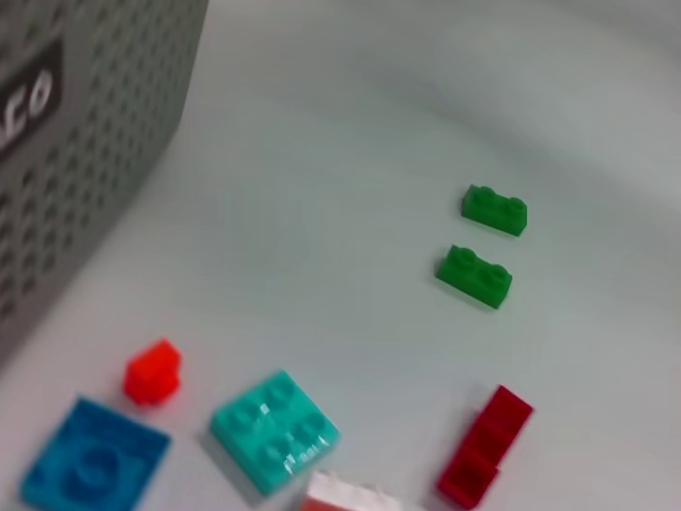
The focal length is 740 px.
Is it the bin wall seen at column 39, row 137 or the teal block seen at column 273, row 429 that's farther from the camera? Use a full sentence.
In terms of distance to the camera, between the bin wall seen at column 39, row 137 and the teal block seen at column 273, row 429 the larger belongs to the teal block.
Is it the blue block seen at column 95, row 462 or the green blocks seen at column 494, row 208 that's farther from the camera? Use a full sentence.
In terms of distance to the camera, between the blue block seen at column 95, row 462 and the green blocks seen at column 494, row 208 the larger belongs to the green blocks.
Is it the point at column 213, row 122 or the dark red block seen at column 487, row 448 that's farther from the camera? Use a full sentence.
In terms of distance to the camera, between the point at column 213, row 122 and the dark red block seen at column 487, row 448 the larger belongs to the point at column 213, row 122.
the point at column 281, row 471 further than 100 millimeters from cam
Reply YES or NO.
YES
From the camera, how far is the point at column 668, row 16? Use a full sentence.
The range from the camera to the point at column 668, row 16 is 64.8 centimeters.
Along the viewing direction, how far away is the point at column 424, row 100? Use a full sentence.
The point at column 424, row 100 appears at a camera distance of 43.3 centimeters.
